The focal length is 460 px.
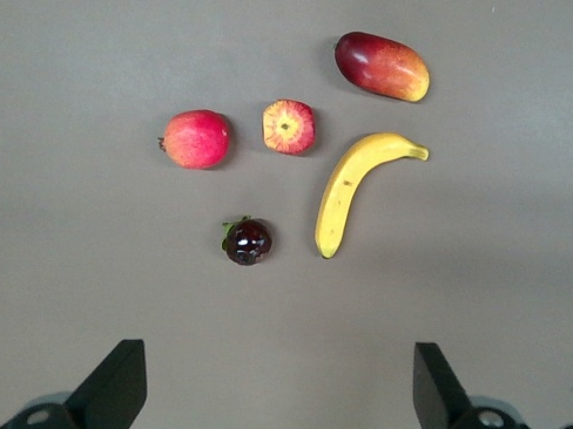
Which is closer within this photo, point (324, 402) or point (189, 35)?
point (189, 35)

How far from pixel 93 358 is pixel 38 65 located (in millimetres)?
421

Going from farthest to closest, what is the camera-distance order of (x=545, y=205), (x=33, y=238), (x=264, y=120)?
(x=33, y=238), (x=545, y=205), (x=264, y=120)

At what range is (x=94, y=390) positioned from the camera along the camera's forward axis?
12.2 centimetres

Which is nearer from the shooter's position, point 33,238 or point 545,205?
point 545,205

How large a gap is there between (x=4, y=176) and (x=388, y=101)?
0.537 metres

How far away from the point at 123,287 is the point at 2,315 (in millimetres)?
190

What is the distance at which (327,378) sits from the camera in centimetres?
66.1

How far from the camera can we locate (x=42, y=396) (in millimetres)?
708

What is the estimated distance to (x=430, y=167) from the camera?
1.943 ft

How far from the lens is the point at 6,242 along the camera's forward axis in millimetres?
664

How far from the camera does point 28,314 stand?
683 mm

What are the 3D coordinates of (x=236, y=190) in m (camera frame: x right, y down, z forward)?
(-0.067, -0.033, 0.622)

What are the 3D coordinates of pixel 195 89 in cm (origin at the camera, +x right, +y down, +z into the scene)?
(-12.0, -16.6, 60.0)

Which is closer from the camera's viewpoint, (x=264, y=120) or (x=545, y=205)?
(x=264, y=120)

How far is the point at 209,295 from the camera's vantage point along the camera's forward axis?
654mm

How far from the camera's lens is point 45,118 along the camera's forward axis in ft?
2.052

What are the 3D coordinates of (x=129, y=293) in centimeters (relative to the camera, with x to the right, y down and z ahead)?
(-22.2, 11.2, 66.3)

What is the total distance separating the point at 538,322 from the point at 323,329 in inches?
11.73

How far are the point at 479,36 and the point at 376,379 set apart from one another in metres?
0.487

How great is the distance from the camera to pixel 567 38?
21.45 inches

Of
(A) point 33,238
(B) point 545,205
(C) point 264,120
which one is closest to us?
(C) point 264,120

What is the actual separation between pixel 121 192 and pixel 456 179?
45.4cm
